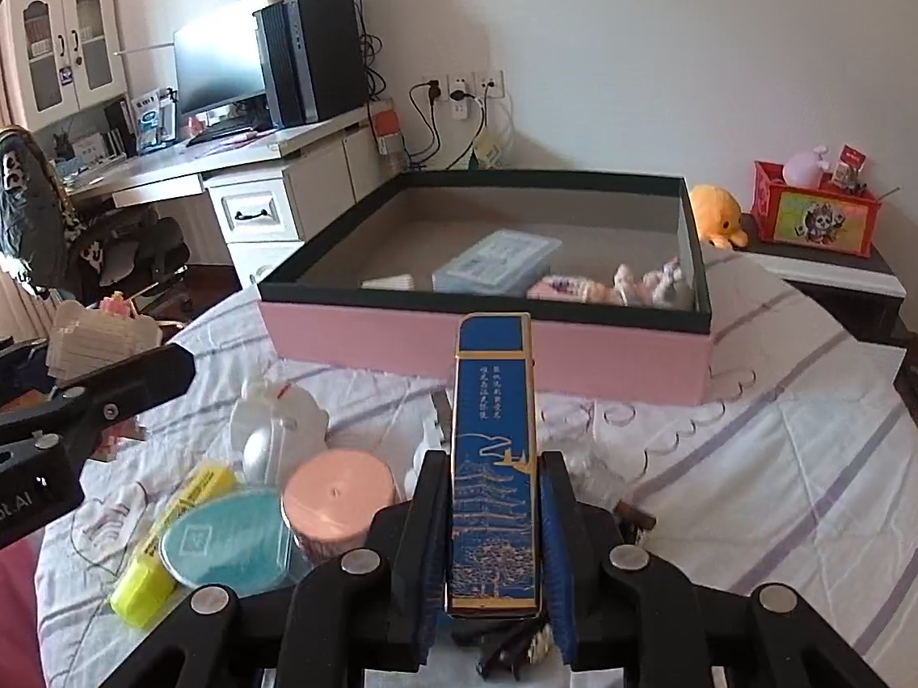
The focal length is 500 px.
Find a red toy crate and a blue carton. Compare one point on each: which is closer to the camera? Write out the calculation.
Red toy crate: pixel (823, 218), depth ≈ 102.5 cm
Blue carton: pixel (496, 491), depth ≈ 10.0 cm
Compare the depths: 10.0 < 102.5
Answer: blue carton
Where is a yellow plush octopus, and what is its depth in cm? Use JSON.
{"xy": [716, 211], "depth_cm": 105.5}
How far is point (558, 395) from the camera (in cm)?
28.0
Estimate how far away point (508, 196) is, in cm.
46.6
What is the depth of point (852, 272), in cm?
97.1
